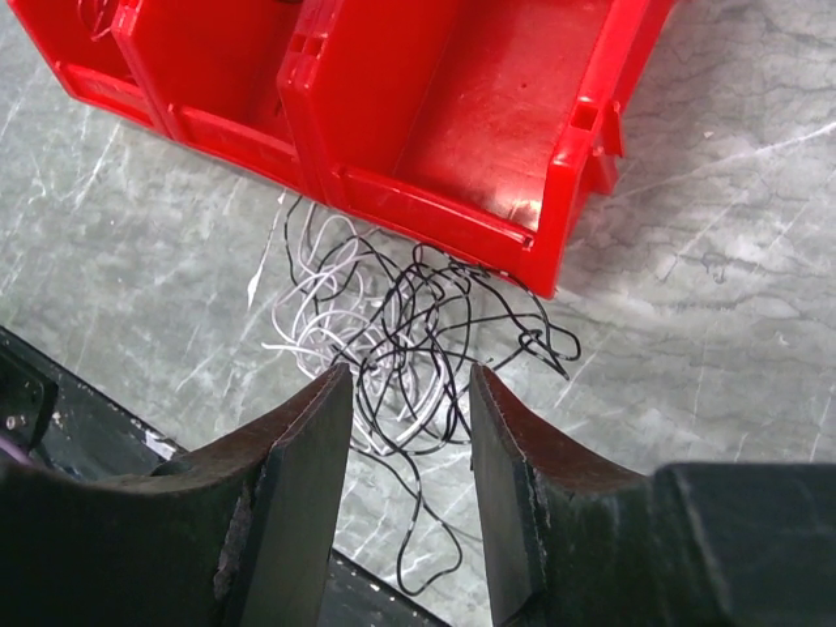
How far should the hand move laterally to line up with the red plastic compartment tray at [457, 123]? It comes to 19 millimeters right.
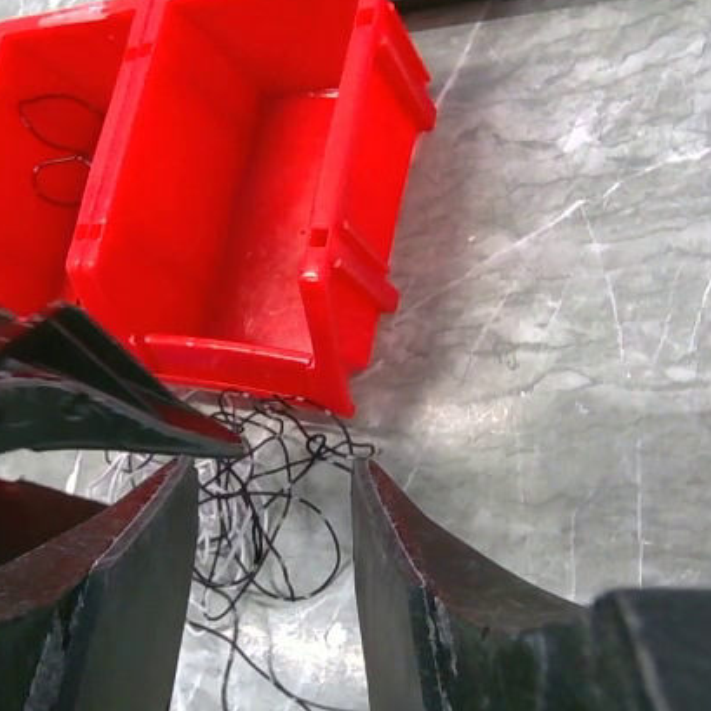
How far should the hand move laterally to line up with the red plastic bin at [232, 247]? It comes to 31 millimeters left.
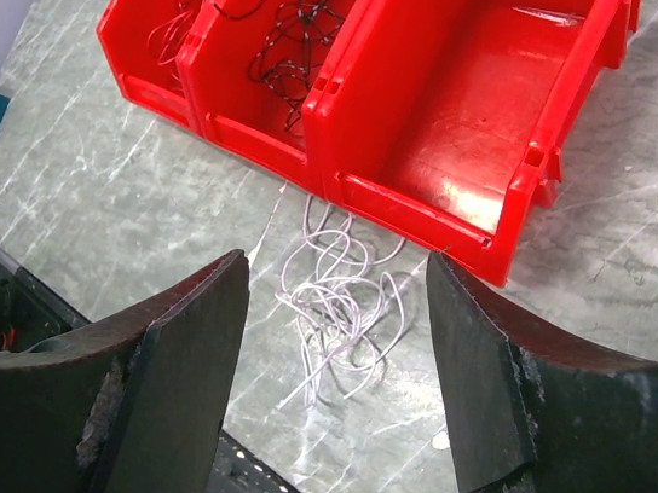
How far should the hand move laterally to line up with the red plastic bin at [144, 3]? It comes to 171 millimeters left.
